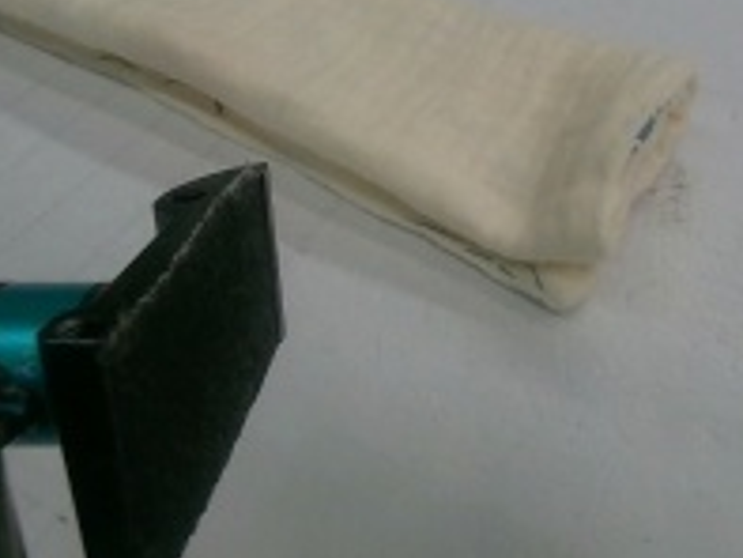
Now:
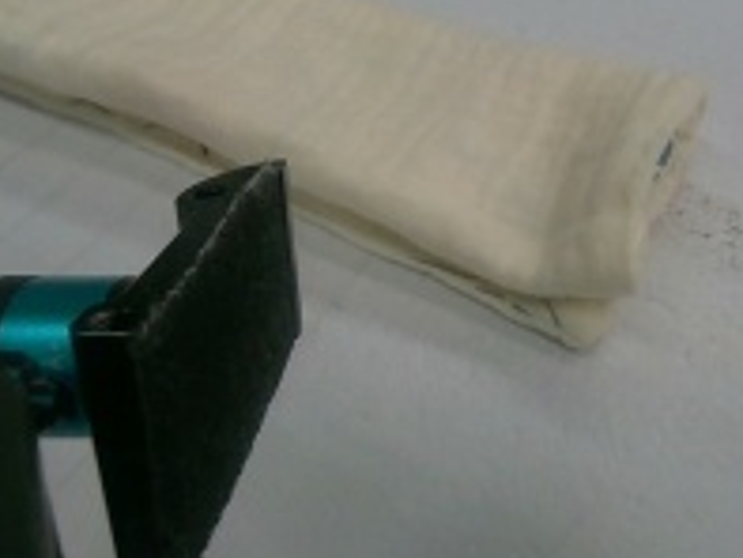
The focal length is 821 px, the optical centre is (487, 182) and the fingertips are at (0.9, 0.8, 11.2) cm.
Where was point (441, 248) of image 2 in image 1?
[433, 210]
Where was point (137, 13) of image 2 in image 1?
out of view
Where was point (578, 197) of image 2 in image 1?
[562, 167]
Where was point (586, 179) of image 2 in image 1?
[570, 150]
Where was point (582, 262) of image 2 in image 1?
[561, 228]
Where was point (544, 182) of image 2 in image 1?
[534, 153]
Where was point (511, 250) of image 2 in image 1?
[497, 216]
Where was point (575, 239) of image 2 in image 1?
[556, 206]
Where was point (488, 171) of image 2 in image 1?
[481, 140]
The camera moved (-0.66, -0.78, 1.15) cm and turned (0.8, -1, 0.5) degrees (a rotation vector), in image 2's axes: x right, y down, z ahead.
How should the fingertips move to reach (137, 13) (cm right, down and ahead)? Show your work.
Match in image 1: out of view, so can't triangulate
Depth ≈ 22.9 cm
Right of the camera = (x - centre x) × depth / focal length = (137 - 487) × 22.9 / 821 = -9.8 cm
Down from the camera = (y - centre y) × depth / focal length = (13 - 182) × 22.9 / 821 = -4.7 cm
Offset = (right, down, depth) - fingertips = (-9.8, -4.7, 22.9) - (0.9, 0.8, 11.2) = (-10.7, -5.5, 11.7) cm
Would the fingertips close on that exact spot? no
